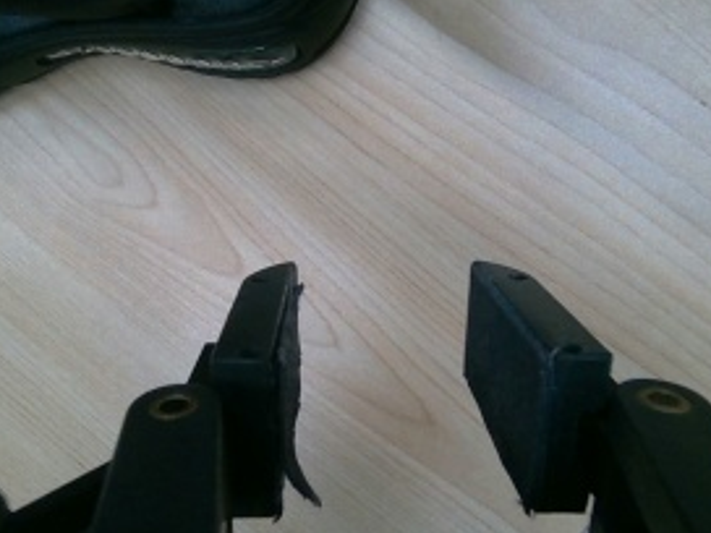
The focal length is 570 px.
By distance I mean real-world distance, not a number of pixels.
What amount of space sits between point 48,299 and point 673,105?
0.211m

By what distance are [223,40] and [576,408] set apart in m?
0.133

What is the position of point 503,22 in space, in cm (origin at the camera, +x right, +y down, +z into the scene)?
(4.6, -7.6, 17.7)

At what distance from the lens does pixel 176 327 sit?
0.614ft

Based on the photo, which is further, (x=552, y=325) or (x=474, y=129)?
(x=474, y=129)

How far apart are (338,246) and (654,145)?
0.336 ft

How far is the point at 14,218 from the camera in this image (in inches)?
7.40

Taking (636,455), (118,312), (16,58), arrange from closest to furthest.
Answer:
(636,455) < (16,58) < (118,312)

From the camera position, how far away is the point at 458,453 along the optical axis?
0.184m

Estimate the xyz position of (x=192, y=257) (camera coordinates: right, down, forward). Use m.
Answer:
(-0.054, -0.003, 0.186)

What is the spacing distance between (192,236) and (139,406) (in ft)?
0.402

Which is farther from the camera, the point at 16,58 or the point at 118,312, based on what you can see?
the point at 118,312

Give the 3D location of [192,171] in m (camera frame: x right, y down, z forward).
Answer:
(-0.054, -0.031, 0.184)

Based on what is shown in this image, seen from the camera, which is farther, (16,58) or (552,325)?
(16,58)

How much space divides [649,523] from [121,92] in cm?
18.5

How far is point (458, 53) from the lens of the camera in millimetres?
178

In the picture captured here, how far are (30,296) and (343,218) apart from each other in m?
0.110

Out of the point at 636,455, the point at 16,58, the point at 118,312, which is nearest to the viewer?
the point at 636,455

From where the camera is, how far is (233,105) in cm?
18.2

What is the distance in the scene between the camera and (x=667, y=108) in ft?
0.579

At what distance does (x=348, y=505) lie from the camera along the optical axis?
18.7cm

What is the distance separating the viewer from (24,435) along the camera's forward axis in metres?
0.192

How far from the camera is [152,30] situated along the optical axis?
153 mm
